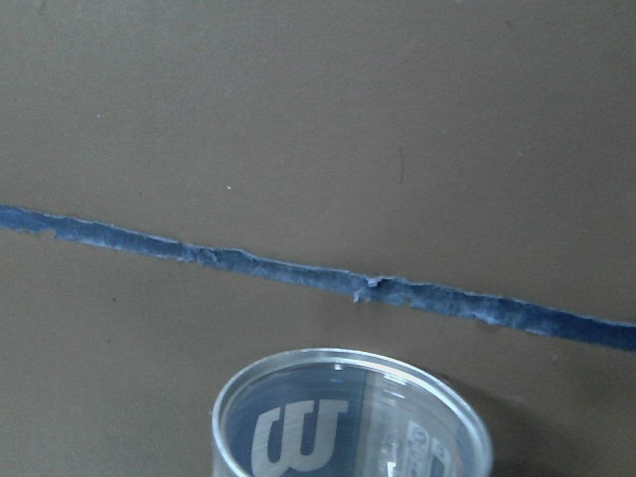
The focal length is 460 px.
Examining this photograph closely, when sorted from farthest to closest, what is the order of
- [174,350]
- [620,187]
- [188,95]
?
1. [174,350]
2. [188,95]
3. [620,187]

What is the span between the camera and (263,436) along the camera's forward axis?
0.154 meters

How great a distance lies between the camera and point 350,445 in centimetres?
16.4

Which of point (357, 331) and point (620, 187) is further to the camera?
point (357, 331)

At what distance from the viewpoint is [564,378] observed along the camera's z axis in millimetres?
152

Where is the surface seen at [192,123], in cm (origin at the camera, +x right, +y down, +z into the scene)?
(-4.4, -4.1, 16.1)

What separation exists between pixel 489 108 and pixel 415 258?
0.052 metres

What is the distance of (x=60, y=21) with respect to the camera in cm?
16.4

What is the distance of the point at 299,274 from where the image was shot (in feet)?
0.537

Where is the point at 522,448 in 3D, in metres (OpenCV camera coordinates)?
(0.070, 0.072, 0.159)

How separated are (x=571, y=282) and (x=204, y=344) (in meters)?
0.130

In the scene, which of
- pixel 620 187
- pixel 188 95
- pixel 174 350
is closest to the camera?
pixel 620 187

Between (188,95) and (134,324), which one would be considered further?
(134,324)

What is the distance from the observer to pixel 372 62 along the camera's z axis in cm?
14.5

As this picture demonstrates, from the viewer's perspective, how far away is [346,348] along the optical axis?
165 millimetres

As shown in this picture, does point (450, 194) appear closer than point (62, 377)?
Yes

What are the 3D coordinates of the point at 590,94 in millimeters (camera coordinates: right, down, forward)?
(79, -43, 134)

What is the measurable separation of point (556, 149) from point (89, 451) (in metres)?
0.217

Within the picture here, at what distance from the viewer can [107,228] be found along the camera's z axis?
0.176 metres

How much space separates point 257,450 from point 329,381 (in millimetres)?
33

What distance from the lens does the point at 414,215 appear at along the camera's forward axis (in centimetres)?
15.1

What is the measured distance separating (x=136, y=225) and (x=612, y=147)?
0.160 meters

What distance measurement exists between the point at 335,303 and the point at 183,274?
5.8cm
